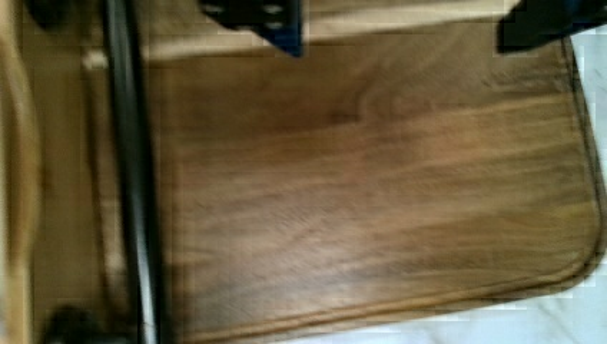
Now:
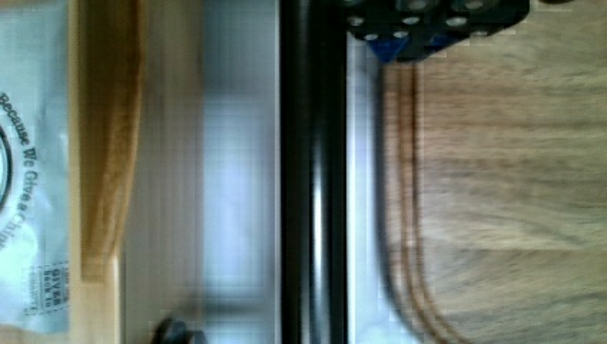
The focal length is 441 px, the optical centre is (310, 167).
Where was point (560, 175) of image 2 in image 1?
[199, 213]
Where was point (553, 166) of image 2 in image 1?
[193, 208]
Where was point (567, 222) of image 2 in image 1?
[208, 242]
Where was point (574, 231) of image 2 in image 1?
[213, 247]
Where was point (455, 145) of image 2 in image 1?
hidden
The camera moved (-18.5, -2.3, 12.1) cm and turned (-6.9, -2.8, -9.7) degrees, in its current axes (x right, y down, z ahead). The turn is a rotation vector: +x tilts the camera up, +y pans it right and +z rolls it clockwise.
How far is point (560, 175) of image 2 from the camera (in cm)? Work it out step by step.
Match in image 1: (199, 213)
Lens distortion: small
With the camera's turn undone = (199, 213) rotated by (6.9, 2.8, 9.7) degrees = (220, 142)
Disparity in x = 220 − 560 = -340 px
Pixels from centre = 220 − 310 = -90 px
Depth = (focal length × move right − pixels from centre × move ahead) / disparity = (441 × (-18.5) − (-90) × 12.1) / (-340) = (-8158.5 − (-1089)) / (-340) = -7069.5 / (-340) = 20.8 cm
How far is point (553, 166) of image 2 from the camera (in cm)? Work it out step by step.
Match in image 1: (193, 208)
Lens distortion: small
With the camera's turn undone = (193, 208) rotated by (6.9, 2.8, 9.7) degrees = (215, 137)
Disparity in x = 215 − 553 = -338 px
Pixels from centre = 215 − 310 = -95 px
Depth = (focal length × move right − pixels from centre × move ahead) / disparity = (441 × (-18.5) − (-95) × 12.1) / (-338) = (-8158.5 − (-1149.5)) / (-338) = -7009 / (-338) = 20.7 cm
